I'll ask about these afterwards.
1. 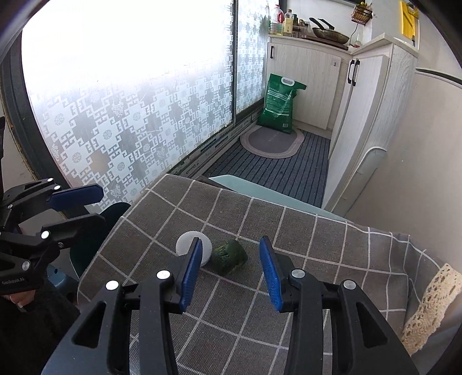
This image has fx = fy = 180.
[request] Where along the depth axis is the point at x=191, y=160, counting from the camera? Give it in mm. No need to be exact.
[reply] 782 mm.
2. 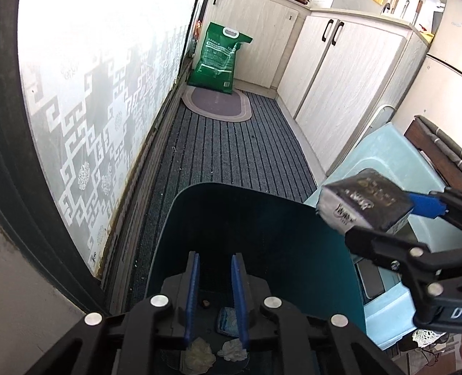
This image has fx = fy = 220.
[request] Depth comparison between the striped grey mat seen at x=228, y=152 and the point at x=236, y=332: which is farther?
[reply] The striped grey mat seen at x=228, y=152.
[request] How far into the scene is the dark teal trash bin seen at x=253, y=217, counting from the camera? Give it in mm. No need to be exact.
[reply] 290 mm.
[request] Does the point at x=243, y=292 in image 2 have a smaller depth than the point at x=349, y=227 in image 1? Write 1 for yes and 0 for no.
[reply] 1
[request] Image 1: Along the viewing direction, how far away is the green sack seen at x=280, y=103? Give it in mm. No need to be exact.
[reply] 1098 mm.
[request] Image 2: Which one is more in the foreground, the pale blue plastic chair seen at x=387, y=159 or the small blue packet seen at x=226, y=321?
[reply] The pale blue plastic chair.
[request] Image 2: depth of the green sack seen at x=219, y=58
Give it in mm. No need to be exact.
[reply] 1123 mm.
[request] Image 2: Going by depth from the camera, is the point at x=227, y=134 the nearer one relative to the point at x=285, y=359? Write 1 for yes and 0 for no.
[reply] 0
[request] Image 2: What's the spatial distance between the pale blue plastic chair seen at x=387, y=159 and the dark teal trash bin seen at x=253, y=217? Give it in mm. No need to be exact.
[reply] 202 mm.
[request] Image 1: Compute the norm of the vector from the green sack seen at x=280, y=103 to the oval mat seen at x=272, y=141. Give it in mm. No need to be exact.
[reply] 301 mm.
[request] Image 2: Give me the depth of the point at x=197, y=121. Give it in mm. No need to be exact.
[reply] 910 mm.
